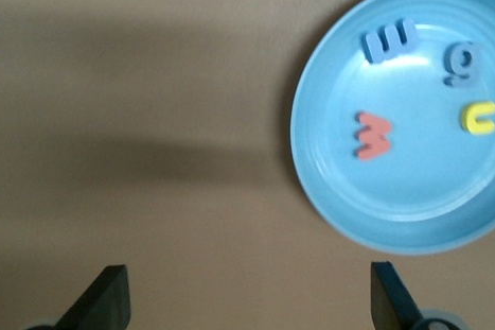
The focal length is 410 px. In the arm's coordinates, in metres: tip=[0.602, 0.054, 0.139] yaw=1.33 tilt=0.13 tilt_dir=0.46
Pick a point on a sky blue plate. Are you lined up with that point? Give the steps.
Sky blue plate: at (439, 180)
Where the gripper would land: (244, 159)
Error right in the image ≈ 0.147 m
Error up in the image ≈ -0.023 m
Image right, in the arm's axes = (cos(yaw), sin(yaw)) = (cos(1.33), sin(1.33)) = (0.238, 0.971)
Image up, in the arm's axes = (-sin(yaw), cos(yaw)) = (-0.971, 0.238)
Move = error right × image right + error up × image up = 0.147 × (0.238, 0.971) + (-0.023) × (-0.971, 0.238) = (0.057, 0.137) m
Goal = tip + move = (0.602, 0.054) + (0.057, 0.137) = (0.659, 0.191) m
Distance to move = √(0.057² + 0.137²) = 0.148 m
Lined up (within 0.02 m)? 0.148 ≥ 0.02, so no
